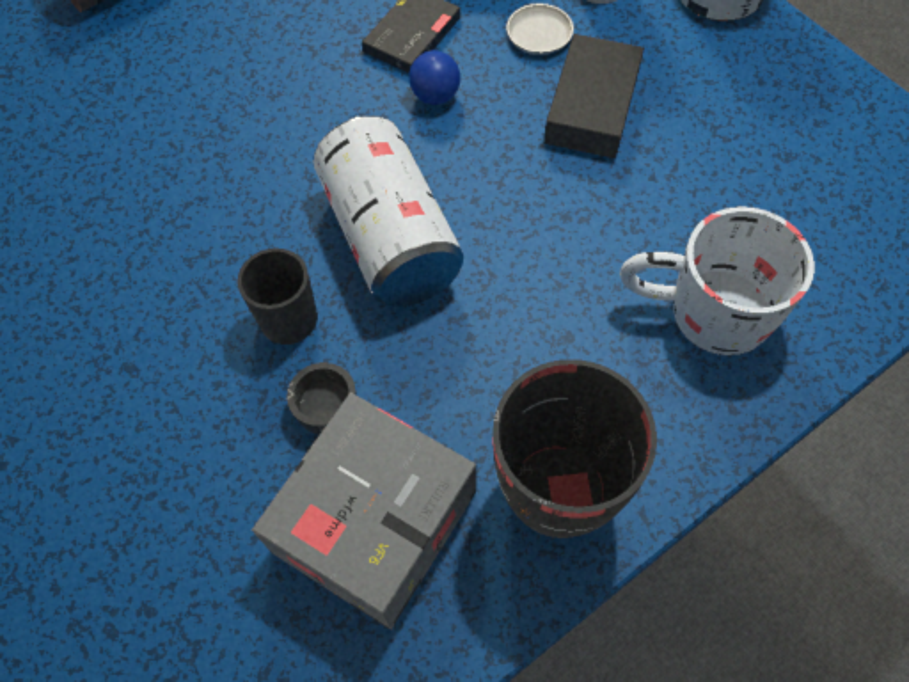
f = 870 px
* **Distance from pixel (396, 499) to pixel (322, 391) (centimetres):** 11.4 cm
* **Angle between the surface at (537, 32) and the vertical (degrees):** 90°
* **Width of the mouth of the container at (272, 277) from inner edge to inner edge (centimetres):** 4.0 cm
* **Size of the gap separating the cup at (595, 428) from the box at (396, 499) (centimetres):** 1.1 cm
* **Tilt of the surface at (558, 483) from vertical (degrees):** 90°
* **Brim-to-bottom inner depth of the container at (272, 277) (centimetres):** 4.6 cm
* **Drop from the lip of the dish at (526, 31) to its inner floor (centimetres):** 0.7 cm
